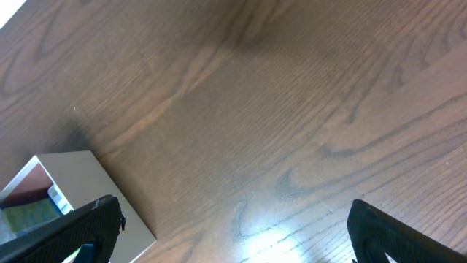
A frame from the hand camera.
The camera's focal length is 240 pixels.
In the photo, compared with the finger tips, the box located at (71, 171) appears higher.
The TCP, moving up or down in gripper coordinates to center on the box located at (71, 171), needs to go 0.122 m down.
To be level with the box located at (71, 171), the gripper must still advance 0.208 m.
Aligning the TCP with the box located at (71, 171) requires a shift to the left.
